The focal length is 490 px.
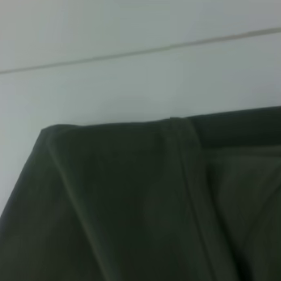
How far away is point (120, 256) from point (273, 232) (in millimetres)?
73

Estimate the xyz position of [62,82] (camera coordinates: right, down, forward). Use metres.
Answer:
(-0.071, -0.053, 0.446)

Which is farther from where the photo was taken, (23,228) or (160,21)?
(160,21)

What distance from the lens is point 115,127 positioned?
0.936 ft

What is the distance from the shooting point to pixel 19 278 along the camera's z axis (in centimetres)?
27.9

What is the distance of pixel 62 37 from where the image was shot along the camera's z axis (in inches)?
19.13

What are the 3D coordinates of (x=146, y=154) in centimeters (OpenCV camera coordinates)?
(0.4, 0.8, 26.9)

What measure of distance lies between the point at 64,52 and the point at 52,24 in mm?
58

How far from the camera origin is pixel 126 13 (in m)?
0.45

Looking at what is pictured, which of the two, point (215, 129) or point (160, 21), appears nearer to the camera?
point (215, 129)

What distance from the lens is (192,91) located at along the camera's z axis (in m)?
0.35

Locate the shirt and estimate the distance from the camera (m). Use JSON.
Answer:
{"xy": [183, 237], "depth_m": 0.236}

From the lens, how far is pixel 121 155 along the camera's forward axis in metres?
0.27

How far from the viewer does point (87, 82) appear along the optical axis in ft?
1.40

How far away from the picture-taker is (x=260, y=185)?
0.23 meters

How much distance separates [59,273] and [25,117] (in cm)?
21.4

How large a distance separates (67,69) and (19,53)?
0.300ft

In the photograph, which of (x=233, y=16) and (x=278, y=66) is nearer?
(x=278, y=66)
